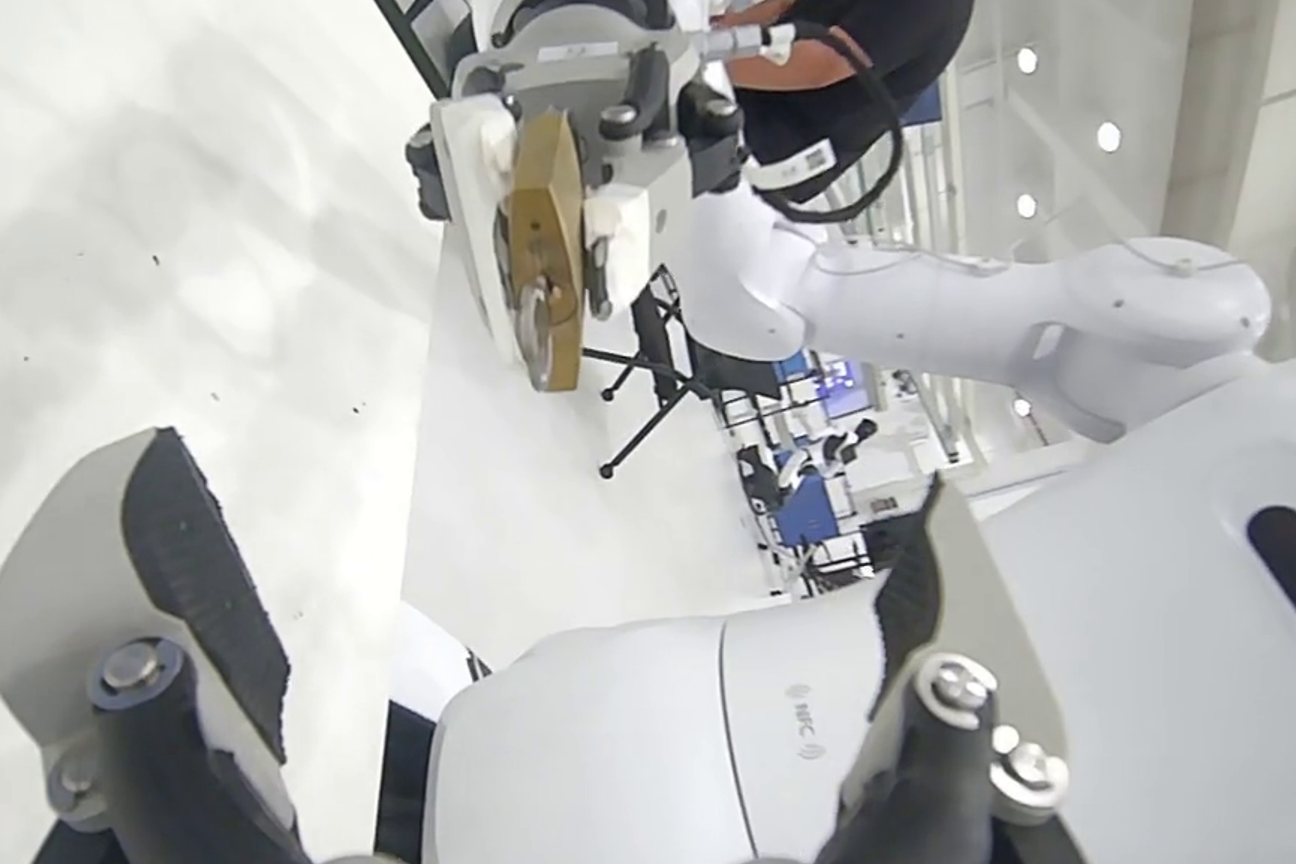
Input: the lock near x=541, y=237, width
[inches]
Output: 0.5
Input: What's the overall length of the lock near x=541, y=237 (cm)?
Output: 5.4
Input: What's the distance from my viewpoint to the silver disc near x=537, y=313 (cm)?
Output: 13.8
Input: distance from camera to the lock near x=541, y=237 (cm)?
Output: 13.0
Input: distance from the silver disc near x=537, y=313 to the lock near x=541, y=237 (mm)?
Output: 15
